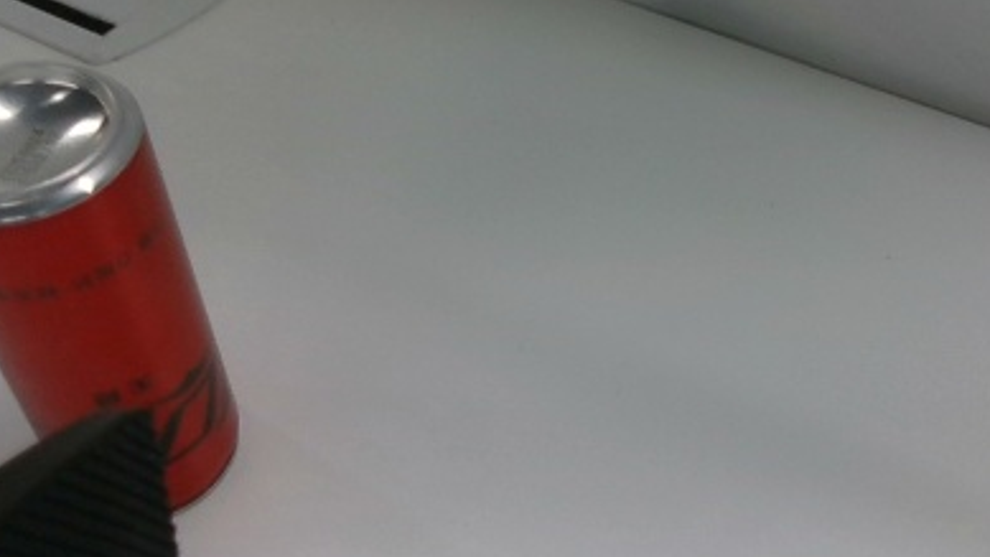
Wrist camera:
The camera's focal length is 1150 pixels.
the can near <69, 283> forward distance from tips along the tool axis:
15.5 cm.
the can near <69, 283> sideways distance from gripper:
14.0 cm left.
